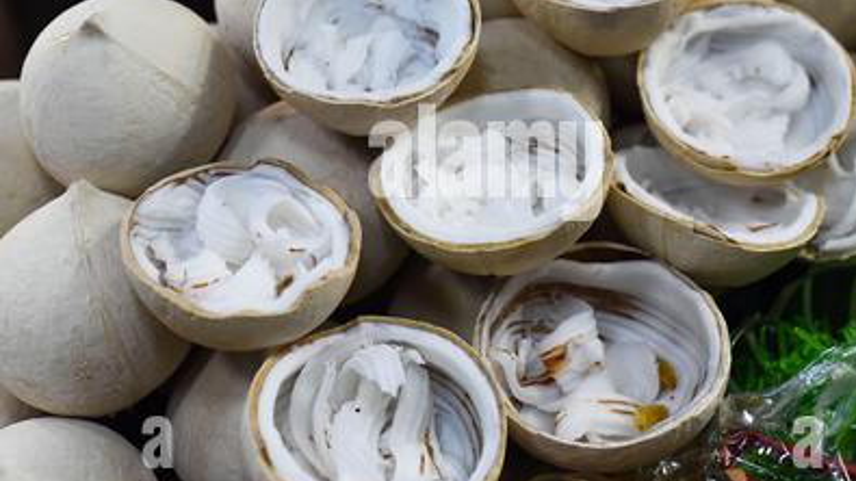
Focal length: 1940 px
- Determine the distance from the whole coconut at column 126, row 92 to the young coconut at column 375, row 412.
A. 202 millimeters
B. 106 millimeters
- A
